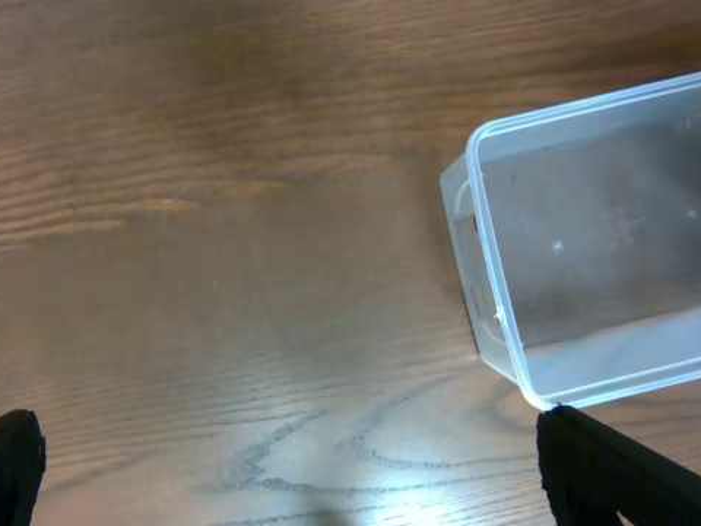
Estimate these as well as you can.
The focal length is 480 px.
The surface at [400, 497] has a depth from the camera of 386 millimetres.
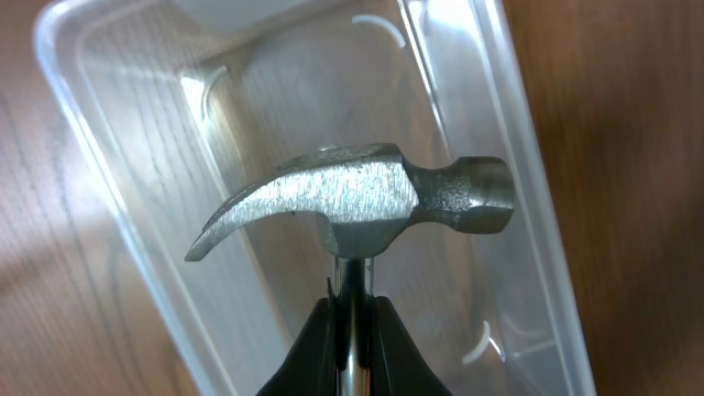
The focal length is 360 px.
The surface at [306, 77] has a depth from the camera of 240 millimetres.
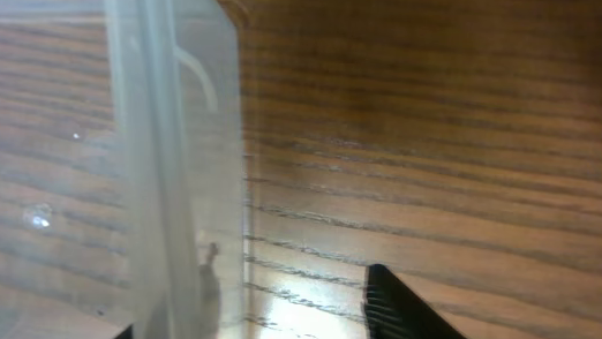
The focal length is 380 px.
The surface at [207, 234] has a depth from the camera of 150 millimetres.
